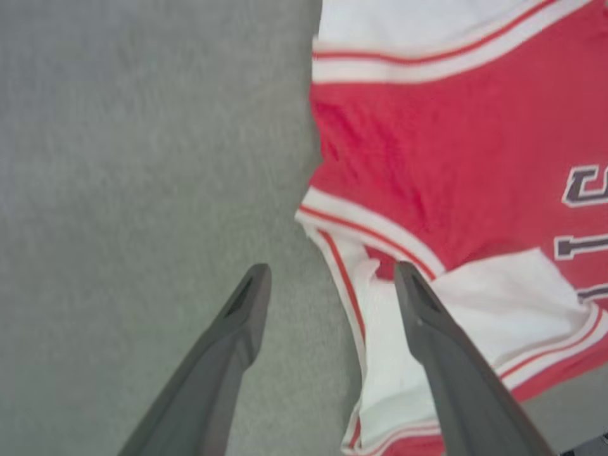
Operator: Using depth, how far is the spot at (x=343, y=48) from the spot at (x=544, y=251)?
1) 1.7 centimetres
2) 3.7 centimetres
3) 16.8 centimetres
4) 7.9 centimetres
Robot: 3
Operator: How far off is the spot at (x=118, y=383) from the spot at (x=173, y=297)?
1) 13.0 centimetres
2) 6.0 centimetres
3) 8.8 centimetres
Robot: 2
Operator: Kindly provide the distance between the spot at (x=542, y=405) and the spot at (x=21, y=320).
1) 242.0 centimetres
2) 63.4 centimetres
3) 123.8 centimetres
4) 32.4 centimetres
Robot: 4
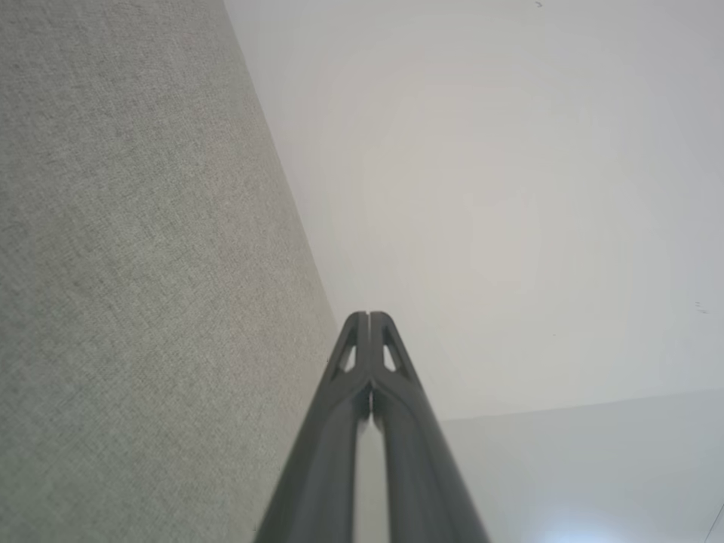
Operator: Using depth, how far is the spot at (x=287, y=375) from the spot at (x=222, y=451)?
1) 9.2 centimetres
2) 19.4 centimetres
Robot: 1
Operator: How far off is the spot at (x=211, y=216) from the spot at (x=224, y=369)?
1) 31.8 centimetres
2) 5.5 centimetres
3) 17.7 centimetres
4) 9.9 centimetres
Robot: 4
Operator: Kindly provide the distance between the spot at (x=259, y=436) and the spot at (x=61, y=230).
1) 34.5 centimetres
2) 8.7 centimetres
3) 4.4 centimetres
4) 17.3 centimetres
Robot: 4
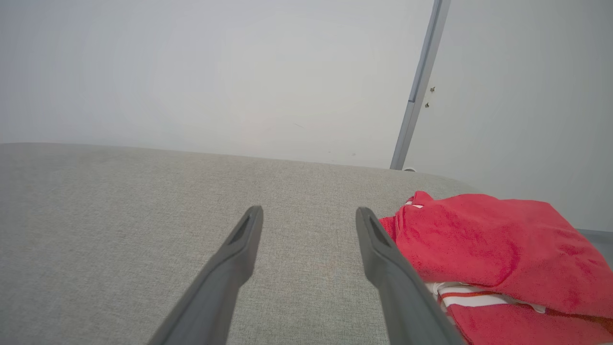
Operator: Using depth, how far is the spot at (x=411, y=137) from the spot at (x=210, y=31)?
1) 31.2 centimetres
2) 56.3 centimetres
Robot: 2
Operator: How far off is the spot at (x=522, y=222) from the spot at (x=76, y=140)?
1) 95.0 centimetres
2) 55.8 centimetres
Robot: 1
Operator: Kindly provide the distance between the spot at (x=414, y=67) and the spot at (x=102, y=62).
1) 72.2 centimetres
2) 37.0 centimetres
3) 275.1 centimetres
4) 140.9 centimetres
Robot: 1
